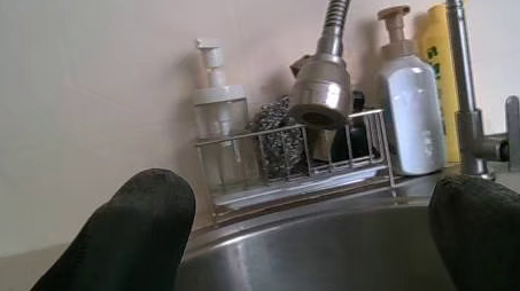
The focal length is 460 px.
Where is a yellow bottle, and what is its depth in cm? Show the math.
Location: (434, 39)
Endpoints: (430, 8), (451, 162)
Size in pixels = √((451 − 430)² + (162 − 8)²) = 155 px
Actual size ≈ 18.4 cm
Distance = focal length × actual size ÷ size in pixels = 460 × 18.4 ÷ 155 = 54.6 cm
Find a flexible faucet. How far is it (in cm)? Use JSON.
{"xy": [321, 88], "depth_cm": 28.9}
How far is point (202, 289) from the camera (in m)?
0.407
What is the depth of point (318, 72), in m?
0.294
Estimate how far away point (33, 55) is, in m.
0.491
